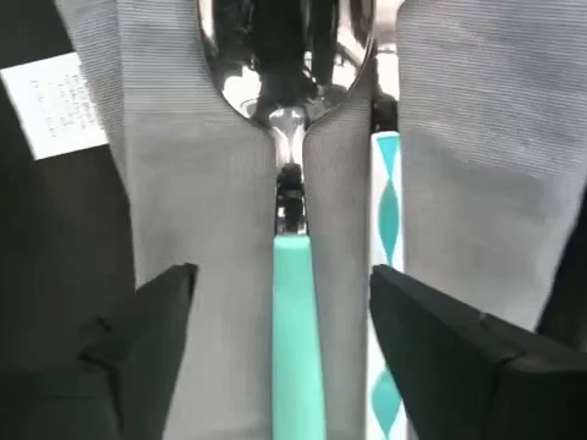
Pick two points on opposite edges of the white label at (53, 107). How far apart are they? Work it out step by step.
Physical size: about 2.5 cm
Edges: (37, 61), (69, 152)
Size in the image = sqrt((69 - 37)^2 + (152 - 61)^2) = 96 px
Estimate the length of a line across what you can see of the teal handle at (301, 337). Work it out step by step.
Physical size: about 1.4 cm
Edges: (273, 337), (318, 337)
Size in the image = 318 - 273 = 45 px
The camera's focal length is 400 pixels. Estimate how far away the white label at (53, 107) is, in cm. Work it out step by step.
Depth = focal length * physical size / size in the image = 400 * 2.5 / 96 = 10.4 cm
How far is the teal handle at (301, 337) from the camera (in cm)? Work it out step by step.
Depth = focal length * physical size / size in the image = 400 * 1.4 / 45 = 12.4 cm
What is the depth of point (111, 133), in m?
0.104
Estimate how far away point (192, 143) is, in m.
0.104
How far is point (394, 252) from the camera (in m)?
0.109
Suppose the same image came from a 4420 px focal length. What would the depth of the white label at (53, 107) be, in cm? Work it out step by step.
Depth = focal length * physical size / size in the image = 4420 * 2.5 / 96 = 115.1 cm
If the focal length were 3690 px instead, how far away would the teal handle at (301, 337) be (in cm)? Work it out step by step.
Depth = focal length * physical size / size in the image = 3690 * 1.4 / 45 = 114.8 cm
